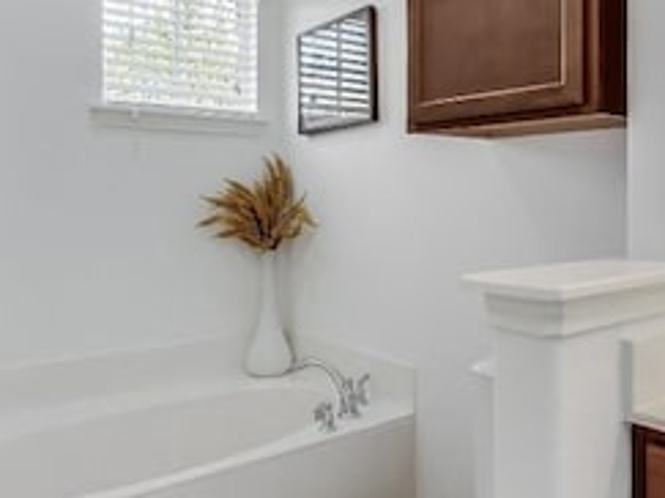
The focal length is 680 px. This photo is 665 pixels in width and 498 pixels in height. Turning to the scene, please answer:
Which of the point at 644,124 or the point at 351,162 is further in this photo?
the point at 351,162

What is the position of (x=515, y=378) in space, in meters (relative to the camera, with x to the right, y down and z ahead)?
(0.29, 0.20, 1.02)

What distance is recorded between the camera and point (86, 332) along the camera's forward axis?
2.68 m

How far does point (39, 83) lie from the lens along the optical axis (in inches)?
99.6

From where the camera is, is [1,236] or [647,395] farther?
[1,236]

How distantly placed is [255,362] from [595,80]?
77.3 inches

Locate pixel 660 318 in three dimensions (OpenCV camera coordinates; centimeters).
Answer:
(56, 12, 107)

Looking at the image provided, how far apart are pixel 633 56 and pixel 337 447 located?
1506 mm

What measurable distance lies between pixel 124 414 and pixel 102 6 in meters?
1.44

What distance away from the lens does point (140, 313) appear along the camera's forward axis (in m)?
2.76

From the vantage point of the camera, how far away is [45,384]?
103 inches

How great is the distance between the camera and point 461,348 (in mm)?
2067

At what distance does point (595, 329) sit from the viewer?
973 mm

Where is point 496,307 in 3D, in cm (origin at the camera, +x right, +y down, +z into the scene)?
(26, 9, 103)

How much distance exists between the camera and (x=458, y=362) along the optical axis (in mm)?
2081

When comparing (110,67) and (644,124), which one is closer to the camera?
(644,124)

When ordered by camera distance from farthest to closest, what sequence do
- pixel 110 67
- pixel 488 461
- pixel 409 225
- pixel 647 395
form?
pixel 110 67, pixel 409 225, pixel 488 461, pixel 647 395

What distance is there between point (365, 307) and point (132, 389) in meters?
0.91

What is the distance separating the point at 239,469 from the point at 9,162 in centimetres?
129

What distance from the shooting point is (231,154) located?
9.40ft

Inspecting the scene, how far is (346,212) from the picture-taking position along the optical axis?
257cm

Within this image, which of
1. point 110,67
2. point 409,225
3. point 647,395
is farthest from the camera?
point 110,67

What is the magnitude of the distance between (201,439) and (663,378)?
77.0 inches
